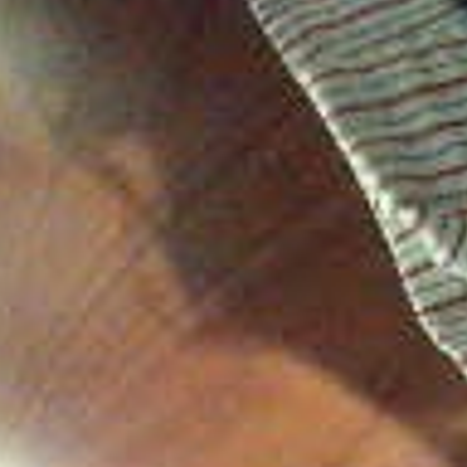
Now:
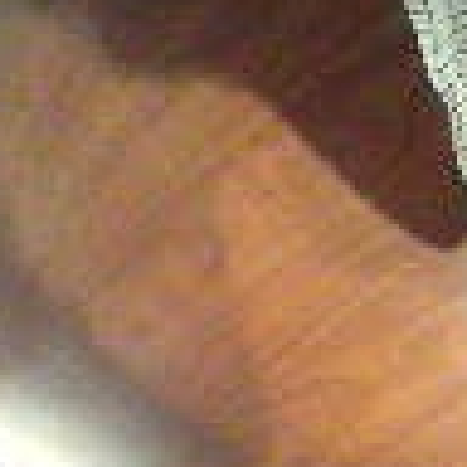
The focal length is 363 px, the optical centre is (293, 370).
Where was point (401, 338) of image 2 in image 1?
out of view
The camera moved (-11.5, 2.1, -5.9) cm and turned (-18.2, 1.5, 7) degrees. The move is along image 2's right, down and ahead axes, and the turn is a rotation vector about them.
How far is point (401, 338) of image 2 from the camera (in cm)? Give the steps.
In image 1: out of view, so can't triangulate
Depth by eye ~ 16.5 cm
